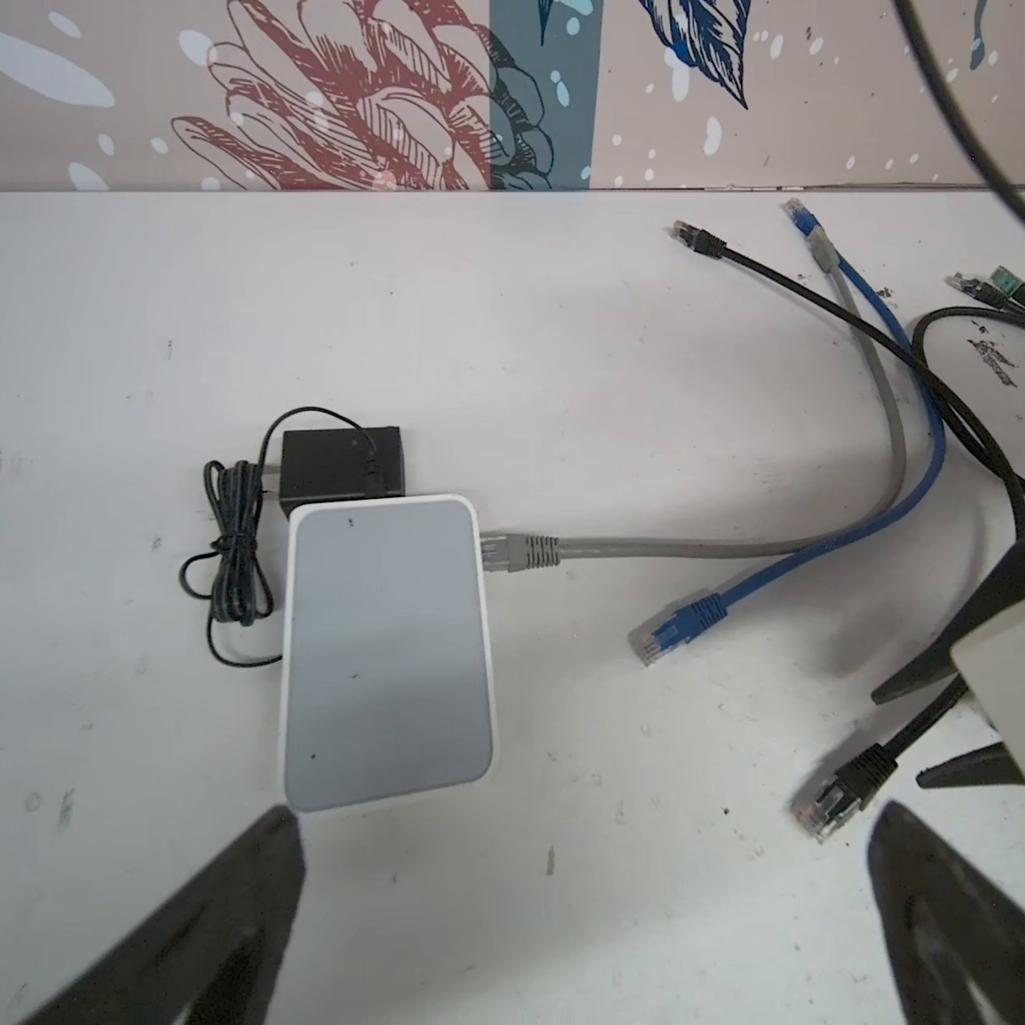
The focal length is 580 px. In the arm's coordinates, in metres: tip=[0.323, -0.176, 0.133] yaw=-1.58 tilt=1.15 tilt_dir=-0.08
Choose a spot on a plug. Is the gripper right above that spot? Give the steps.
Plug: at (519, 552)
Where the gripper would land: (518, 915)
Gap right in the picture ≈ -0.008 m
Gap up in the picture ≈ 0.114 m
Picture right, in the arm's axes = (cos(yaw), sin(yaw)) = (cos(-1.58), sin(-1.58)) = (-0.009, -1.000)
Picture up, in the arm's axes = (-sin(yaw), cos(yaw)) = (1.000, -0.009)
Move = gap right · picture right + gap up · picture up = -0.008 · (-0.009, -1.000) + 0.114 · (1.000, -0.009) = (0.114, 0.007) m
Goal = tip + move = (0.323, -0.176) + (0.114, 0.007) = (0.437, -0.169) m
Length of the move = √(0.114² + 0.007²) = 0.114 m
Lined up (within 0.02 m)? 0.114 ≥ 0.02, so no
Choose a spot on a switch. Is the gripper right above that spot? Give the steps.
Switch: at (387, 647)
Where the gripper would land: (518, 915)
Gap right in the picture ≈ -0.053 m
Gap up in the picture ≈ 0.071 m
Picture right, in the arm's axes = (cos(yaw), sin(yaw)) = (cos(-1.58), sin(-1.58)) = (-0.009, -1.000)
Picture up, in the arm's axes = (-sin(yaw), cos(yaw)) = (1.000, -0.009)
Move = gap right · picture right + gap up · picture up = -0.053 · (-0.009, -1.000) + 0.071 · (1.000, -0.009) = (0.071, 0.052) m
Goal = tip + move = (0.323, -0.176) + (0.071, 0.052) = (0.394, -0.124) m
Length of the move = √(0.071² + 0.052²) = 0.088 m
Lined up (within 0.02 m)? 0.088 ≥ 0.02, so no
